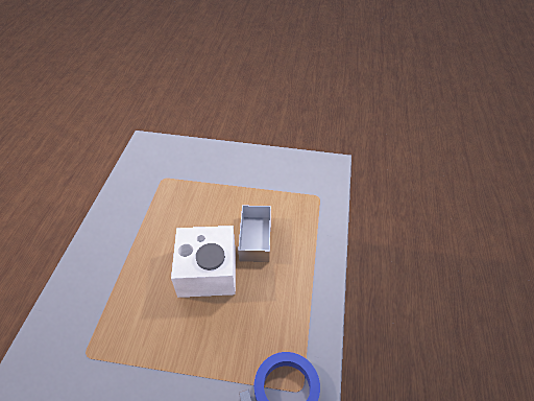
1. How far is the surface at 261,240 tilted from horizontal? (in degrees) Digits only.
0
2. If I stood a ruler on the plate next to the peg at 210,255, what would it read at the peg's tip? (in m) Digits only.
0.009
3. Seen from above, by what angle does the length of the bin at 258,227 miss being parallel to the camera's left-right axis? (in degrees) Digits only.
88
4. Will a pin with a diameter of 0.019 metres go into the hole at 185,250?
Yes
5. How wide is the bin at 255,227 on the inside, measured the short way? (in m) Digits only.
0.059
